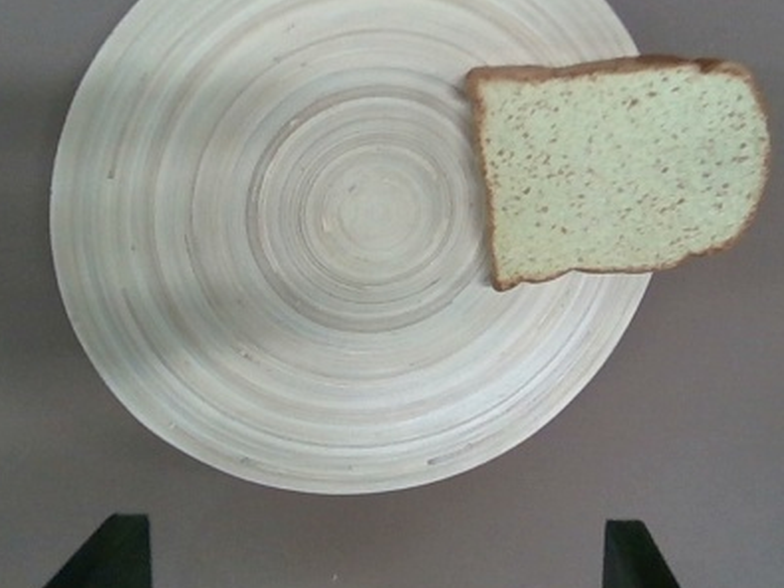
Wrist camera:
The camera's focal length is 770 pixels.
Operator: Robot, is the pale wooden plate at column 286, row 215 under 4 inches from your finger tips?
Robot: no
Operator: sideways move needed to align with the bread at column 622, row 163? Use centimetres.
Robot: Something like 10.5 centimetres right.
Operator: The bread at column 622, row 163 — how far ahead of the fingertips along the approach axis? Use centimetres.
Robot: Roughly 22.2 centimetres.
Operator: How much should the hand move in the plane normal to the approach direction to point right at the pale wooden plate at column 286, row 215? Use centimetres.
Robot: Shift 6.1 centimetres left and 5.6 centimetres up.
